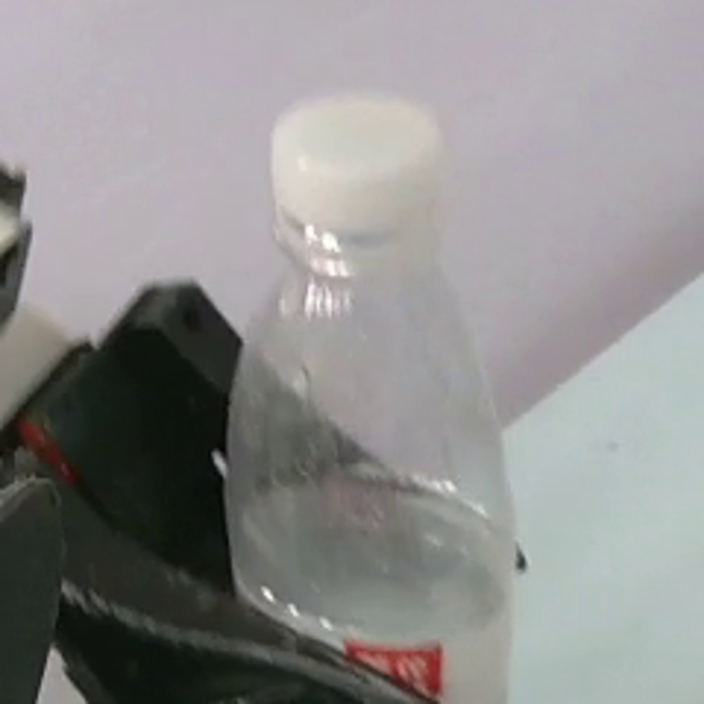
**Question:** Judging by the image, which way, down or up, should the white-and-red label go to reach the white cap @ [353, 156]?
**Answer:** up

**Question:** is a 2in opening between the fingers wide enough for the white cap @ [353, 156]?
**Answer:** yes

